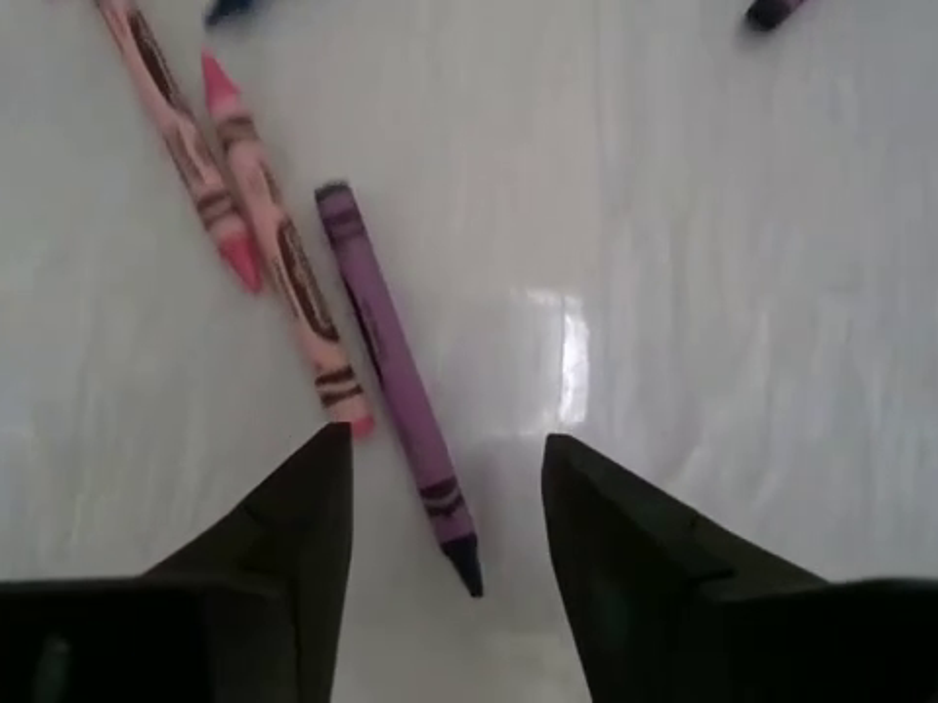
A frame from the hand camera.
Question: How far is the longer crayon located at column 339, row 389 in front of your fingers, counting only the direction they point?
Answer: It's 2.1 centimetres.

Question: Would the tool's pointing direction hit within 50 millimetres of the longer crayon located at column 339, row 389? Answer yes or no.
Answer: Yes

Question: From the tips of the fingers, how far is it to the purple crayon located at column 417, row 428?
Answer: Distance is 1.8 centimetres.

